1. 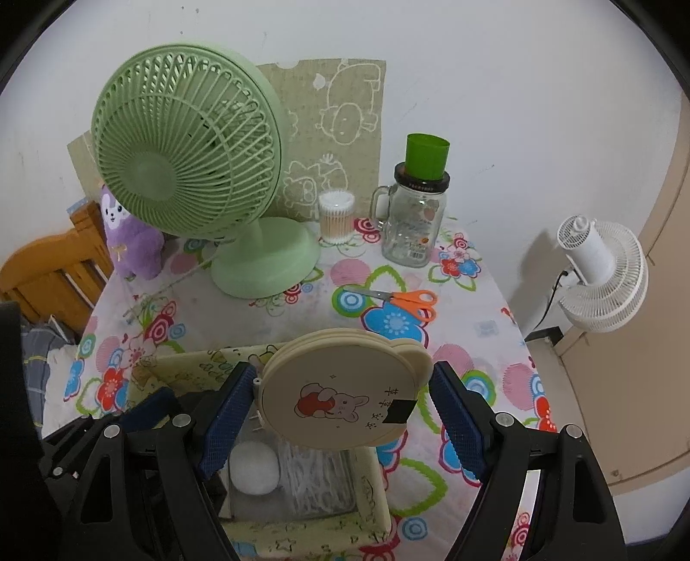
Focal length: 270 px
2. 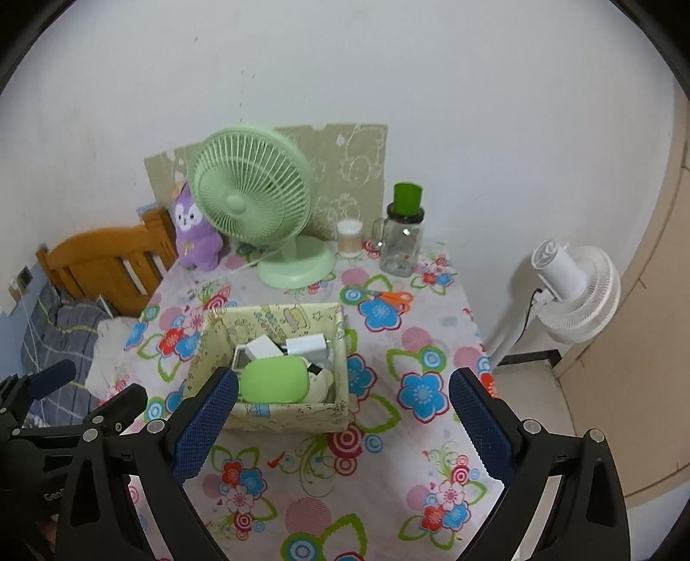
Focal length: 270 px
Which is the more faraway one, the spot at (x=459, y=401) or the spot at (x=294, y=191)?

the spot at (x=294, y=191)

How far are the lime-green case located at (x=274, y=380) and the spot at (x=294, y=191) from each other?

259 millimeters

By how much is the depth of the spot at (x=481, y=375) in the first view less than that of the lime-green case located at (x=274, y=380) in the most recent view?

51 millimeters

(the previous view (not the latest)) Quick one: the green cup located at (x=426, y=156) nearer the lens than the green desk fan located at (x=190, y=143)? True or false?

false

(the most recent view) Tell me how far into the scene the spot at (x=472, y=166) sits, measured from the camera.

502 millimeters

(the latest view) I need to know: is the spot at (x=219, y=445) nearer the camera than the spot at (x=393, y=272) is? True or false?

true

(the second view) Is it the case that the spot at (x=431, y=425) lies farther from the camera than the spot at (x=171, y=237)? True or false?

false

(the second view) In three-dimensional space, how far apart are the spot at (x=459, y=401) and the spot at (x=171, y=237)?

759 millimeters

